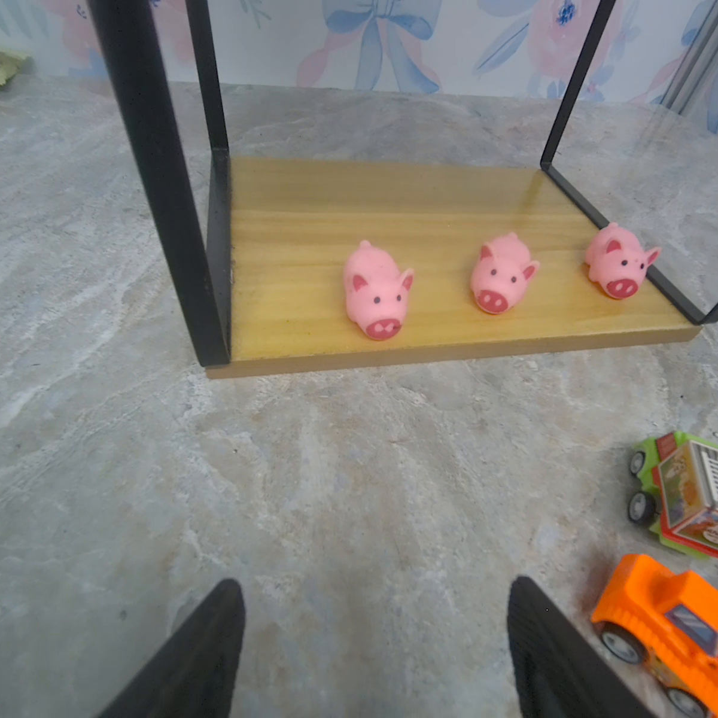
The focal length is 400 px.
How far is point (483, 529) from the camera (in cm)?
16.2
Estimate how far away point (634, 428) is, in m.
0.205
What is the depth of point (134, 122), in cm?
10.7
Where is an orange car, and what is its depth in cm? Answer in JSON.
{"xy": [658, 617], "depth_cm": 12.8}
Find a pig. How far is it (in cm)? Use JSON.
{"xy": [375, 282], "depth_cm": 19.1}
